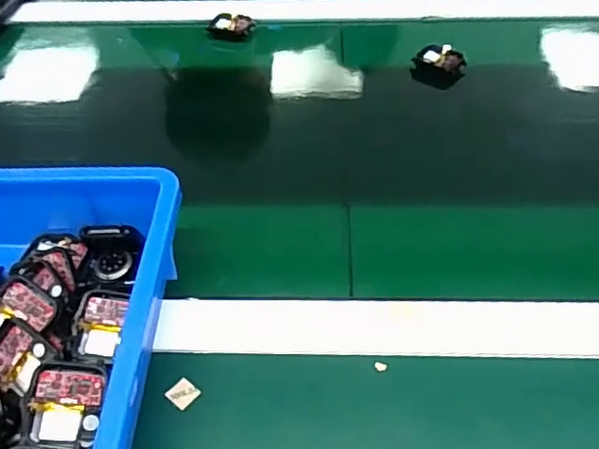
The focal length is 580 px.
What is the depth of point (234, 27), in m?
0.628
